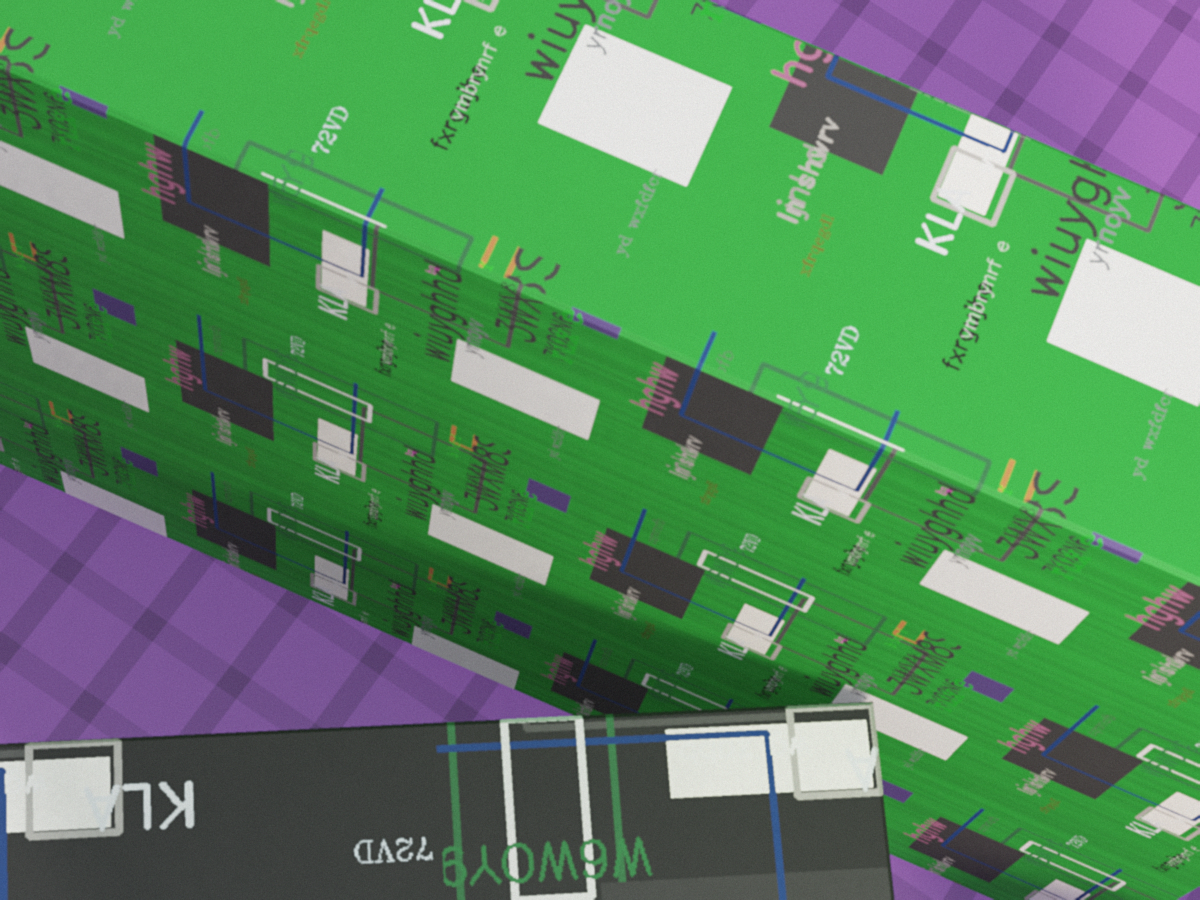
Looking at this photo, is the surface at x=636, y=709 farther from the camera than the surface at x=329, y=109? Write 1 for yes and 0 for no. 1
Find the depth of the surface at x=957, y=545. Approximately 0.399 m.
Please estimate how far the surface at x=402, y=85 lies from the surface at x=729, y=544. Approximately 0.095 m.
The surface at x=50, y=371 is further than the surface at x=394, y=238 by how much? Approximately 0.116 m.
